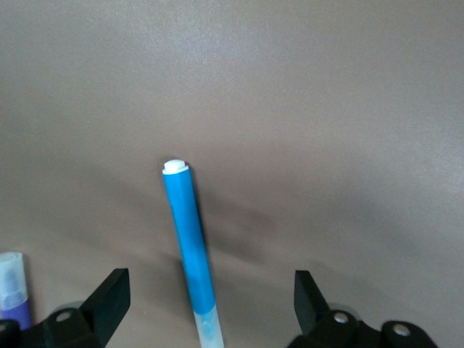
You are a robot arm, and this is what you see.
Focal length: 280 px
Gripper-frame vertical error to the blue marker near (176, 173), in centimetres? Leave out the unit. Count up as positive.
+6.1
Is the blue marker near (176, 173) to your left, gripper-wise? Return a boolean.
true
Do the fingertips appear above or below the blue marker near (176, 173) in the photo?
below
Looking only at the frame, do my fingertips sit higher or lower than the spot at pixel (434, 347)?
higher
